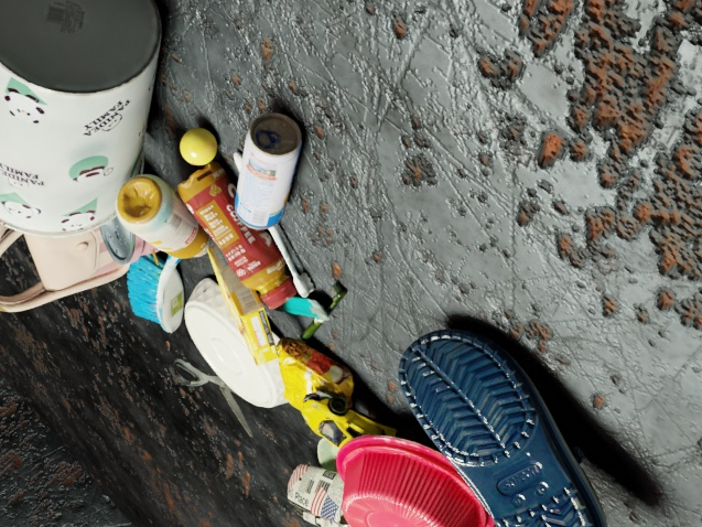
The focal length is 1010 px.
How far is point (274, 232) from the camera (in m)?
1.09
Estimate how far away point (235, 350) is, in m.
1.35
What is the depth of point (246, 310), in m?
1.20
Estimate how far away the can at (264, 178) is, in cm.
99.6
